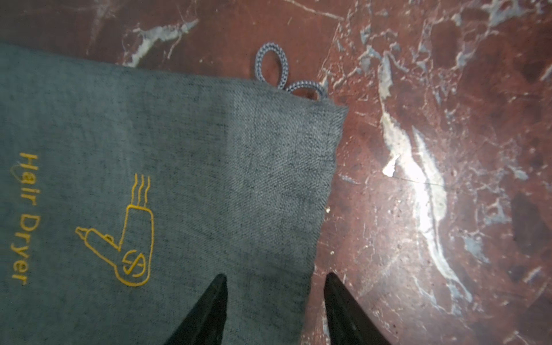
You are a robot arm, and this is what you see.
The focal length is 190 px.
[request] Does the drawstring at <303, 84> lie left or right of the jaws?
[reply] Right
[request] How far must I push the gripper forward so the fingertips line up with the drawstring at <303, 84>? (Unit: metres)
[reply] 0.053 m
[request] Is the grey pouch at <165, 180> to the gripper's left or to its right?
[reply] Left
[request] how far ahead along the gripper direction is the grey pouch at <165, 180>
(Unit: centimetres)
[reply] 4.3 cm
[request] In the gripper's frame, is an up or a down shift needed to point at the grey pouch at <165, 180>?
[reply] Up
